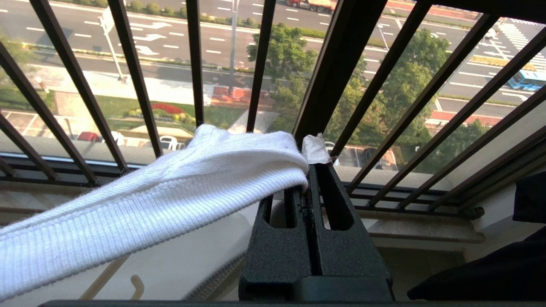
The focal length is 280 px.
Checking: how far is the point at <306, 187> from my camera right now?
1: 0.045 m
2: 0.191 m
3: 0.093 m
3
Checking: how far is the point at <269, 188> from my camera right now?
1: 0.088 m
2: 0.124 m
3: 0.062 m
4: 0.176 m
1
